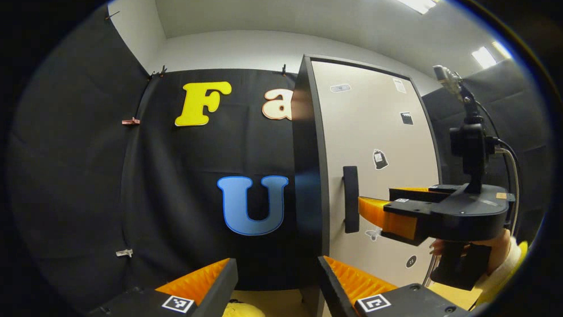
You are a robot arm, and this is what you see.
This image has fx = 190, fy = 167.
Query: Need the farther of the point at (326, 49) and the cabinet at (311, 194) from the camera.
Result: The point at (326, 49).
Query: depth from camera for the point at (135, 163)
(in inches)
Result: 28.7 in.
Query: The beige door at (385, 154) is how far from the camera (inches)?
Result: 15.5 in.
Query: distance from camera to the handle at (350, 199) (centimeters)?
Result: 32.8 cm.
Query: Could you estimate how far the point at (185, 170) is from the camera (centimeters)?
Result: 79.4 cm.
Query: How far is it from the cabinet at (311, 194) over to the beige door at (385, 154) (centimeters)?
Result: 21.9 cm.
